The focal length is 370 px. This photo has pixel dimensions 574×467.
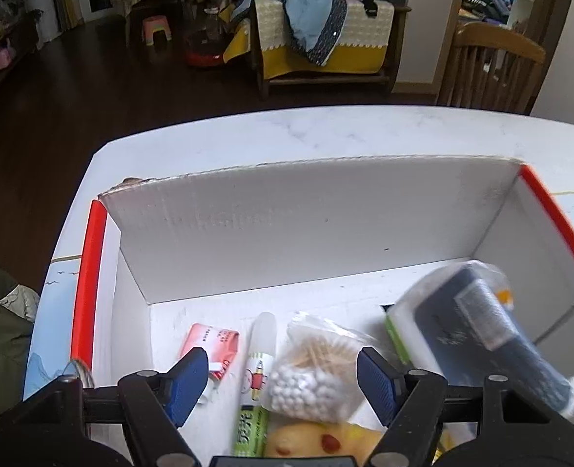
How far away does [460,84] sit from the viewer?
1.044 metres

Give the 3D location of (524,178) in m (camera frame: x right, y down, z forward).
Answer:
(0.170, -0.043, 0.222)

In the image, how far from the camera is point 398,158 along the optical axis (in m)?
0.209

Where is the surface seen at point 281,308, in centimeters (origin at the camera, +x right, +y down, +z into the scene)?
(-0.4, 5.4, 26.3)

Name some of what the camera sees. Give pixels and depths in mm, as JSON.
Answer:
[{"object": "cotton-swab bag", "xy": [312, 376], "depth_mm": 175}]

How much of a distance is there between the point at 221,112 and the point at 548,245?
180.3 centimetres

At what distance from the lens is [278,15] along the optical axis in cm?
150.1

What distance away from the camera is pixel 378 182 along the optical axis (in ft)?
0.718

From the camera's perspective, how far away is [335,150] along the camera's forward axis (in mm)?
396

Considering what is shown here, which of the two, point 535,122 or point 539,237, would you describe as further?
point 535,122

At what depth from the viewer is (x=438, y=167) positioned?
217mm

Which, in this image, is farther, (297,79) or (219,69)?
(219,69)

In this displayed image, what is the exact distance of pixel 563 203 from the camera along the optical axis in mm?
372

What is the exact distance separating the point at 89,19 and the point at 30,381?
187.92 inches

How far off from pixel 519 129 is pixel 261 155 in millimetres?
416

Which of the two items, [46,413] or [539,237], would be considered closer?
[46,413]

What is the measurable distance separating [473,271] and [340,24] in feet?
5.621

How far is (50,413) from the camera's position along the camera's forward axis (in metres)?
0.070
